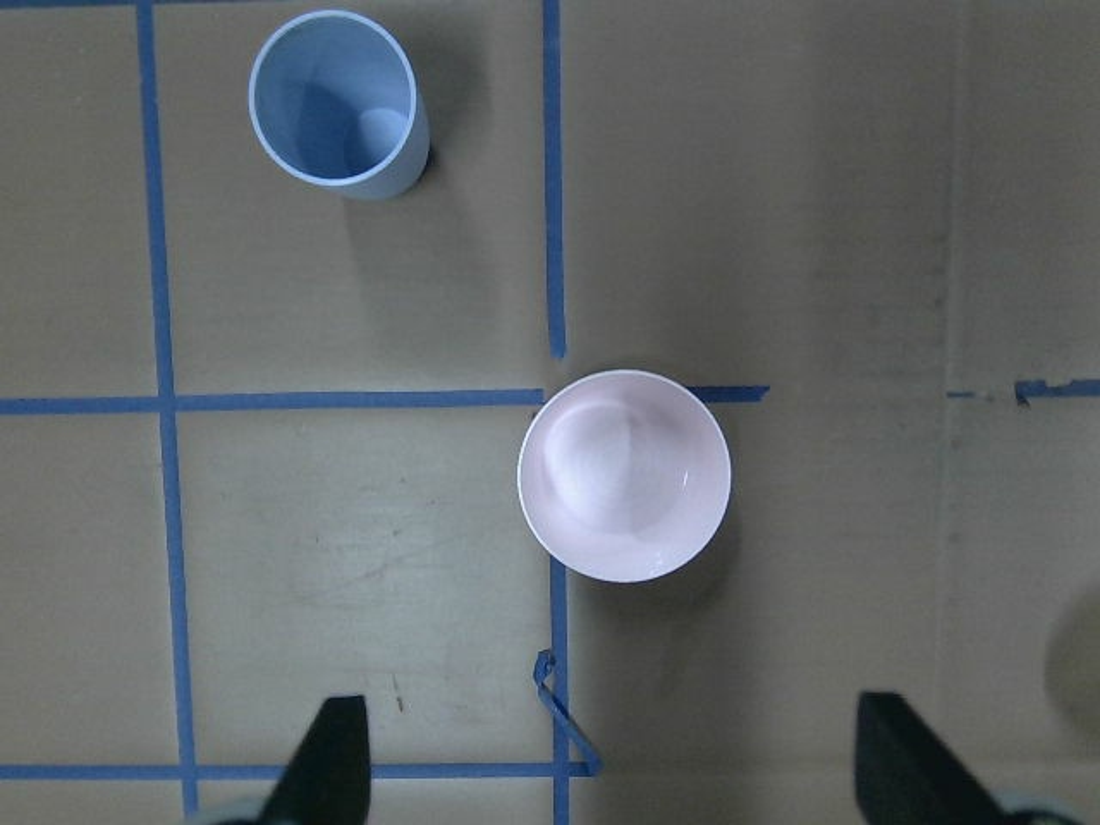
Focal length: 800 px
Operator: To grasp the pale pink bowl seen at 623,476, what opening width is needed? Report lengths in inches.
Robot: 4.7 inches or so.
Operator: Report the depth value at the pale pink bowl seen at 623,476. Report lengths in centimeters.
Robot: 48.4 centimeters from the camera.
